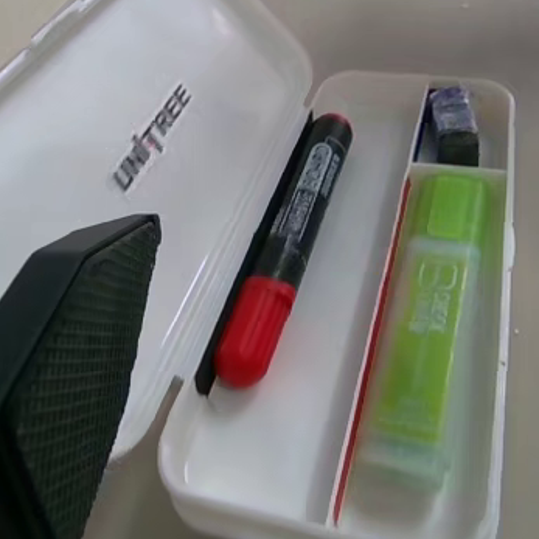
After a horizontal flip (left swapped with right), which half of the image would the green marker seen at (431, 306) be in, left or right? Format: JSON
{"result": "left"}
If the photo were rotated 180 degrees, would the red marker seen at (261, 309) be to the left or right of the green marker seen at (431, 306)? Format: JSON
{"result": "right"}
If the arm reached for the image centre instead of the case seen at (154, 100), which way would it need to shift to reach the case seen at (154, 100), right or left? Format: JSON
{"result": "left"}
